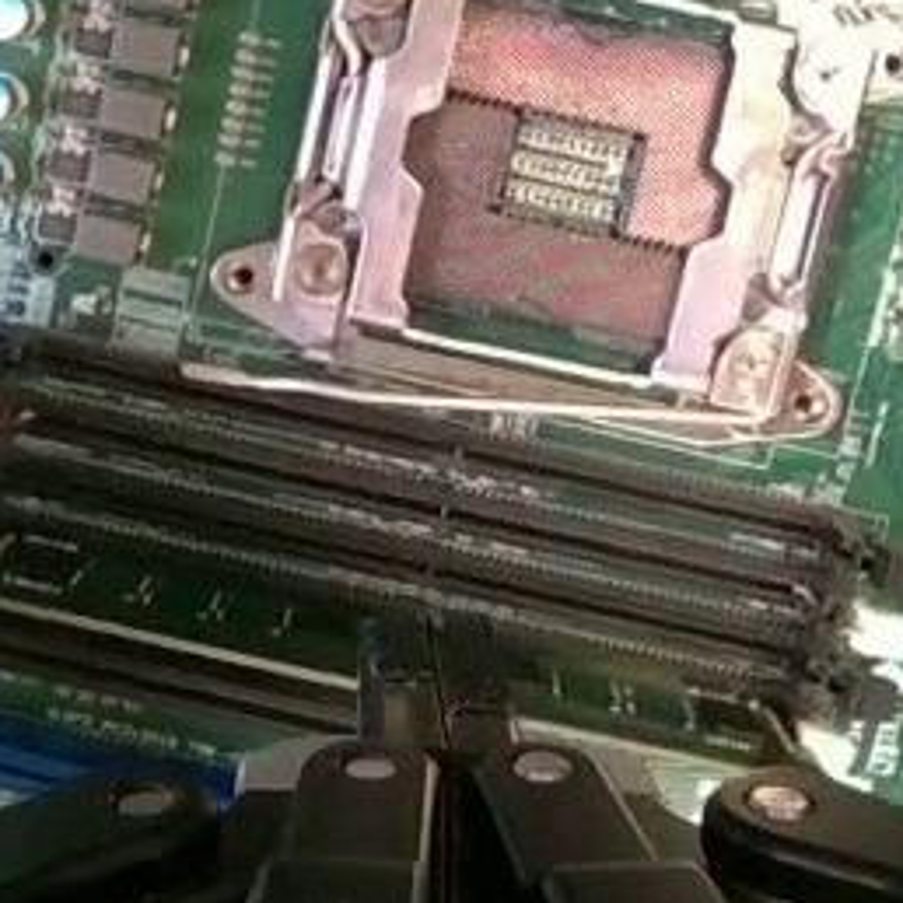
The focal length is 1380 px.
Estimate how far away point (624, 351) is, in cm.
21.9
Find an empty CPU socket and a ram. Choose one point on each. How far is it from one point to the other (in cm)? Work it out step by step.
Empty CPU socket: at (558, 159), depth ≈ 21.8 cm
Ram: at (138, 631), depth ≈ 20.0 cm
Difference in the image plane ≈ 9.5 cm
Depth difference = 21.8 − 20.0 = 1.8 cm
Total distance = √(difference in the image plane² + depth difference²) = √(9.5² + 1.8²) = 9.7 cm
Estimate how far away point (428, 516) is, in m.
0.224
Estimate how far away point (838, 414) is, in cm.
22.0
